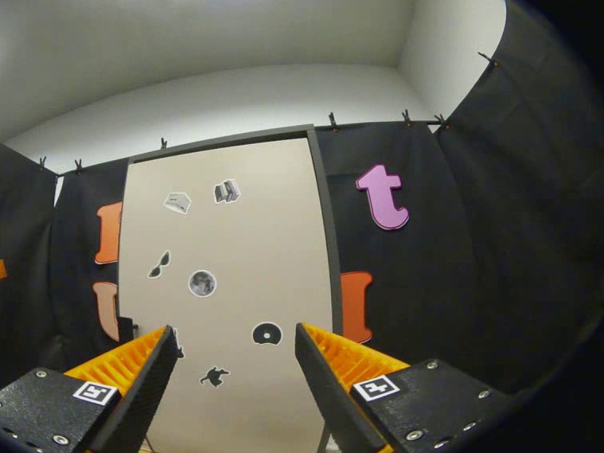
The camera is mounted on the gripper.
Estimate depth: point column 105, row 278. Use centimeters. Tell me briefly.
The camera is separated from point column 105, row 278 by 67.3cm.
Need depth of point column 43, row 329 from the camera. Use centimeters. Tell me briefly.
Measured from the camera, point column 43, row 329 is 52.4cm away.
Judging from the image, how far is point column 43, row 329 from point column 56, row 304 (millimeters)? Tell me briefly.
The segment joining point column 43, row 329 and point column 56, row 304 has a length of 161mm.
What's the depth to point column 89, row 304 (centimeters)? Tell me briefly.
The camera sees point column 89, row 304 at a depth of 62.5cm.
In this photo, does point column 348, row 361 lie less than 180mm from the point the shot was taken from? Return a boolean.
true
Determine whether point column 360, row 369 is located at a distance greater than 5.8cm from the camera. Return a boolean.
true
